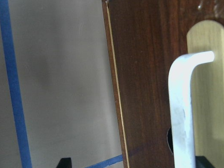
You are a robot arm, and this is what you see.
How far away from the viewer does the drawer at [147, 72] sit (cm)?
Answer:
20.7 cm
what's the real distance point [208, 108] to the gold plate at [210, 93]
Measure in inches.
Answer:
0.4 in
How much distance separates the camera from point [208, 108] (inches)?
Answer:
5.6 in
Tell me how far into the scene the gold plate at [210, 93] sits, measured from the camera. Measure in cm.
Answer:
14.0 cm
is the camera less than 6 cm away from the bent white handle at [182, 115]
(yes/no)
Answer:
no
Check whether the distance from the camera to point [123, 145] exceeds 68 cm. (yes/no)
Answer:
no
